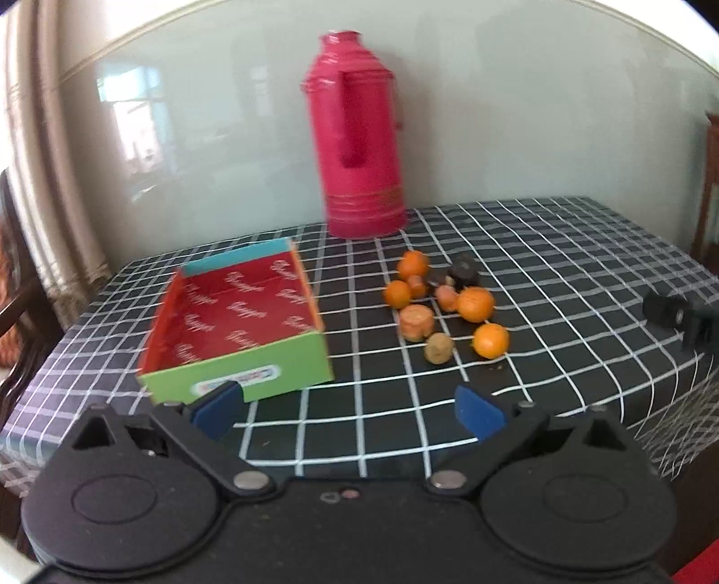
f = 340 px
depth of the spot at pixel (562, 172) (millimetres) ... 628
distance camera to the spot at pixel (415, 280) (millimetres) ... 376
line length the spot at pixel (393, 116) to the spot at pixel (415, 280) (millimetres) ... 299
